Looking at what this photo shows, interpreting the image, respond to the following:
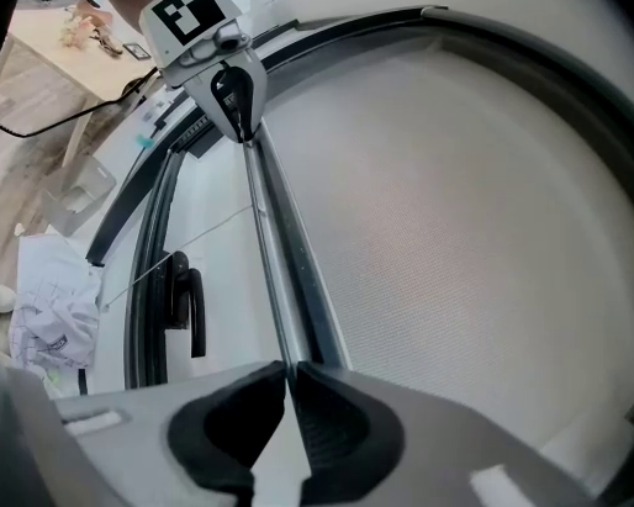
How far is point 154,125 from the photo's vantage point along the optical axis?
1.351m

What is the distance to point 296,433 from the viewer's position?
0.138 m

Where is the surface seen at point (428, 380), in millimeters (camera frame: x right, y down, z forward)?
(100, 106, 130)

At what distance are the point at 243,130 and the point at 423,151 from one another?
0.233m

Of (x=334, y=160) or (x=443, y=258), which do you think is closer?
(x=443, y=258)

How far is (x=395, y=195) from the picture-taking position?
0.680 feet

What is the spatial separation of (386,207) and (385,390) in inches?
7.22

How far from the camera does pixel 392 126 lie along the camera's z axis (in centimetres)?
25.0

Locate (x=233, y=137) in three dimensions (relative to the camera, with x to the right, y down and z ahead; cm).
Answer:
(-10.4, -15.4, 20.8)

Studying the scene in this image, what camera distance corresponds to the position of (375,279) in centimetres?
18.0

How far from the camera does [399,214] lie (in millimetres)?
198

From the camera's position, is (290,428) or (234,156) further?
(234,156)

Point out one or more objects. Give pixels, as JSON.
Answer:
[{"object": "black window handle", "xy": [190, 306]}, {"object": "thin cord", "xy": [180, 248]}, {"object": "silver bottom rail", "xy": [276, 275]}]

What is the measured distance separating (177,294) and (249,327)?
0.129m

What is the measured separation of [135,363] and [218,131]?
0.536 meters

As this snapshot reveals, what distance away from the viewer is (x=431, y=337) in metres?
0.144

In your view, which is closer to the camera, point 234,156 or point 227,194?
point 227,194

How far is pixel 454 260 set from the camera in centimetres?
16.1
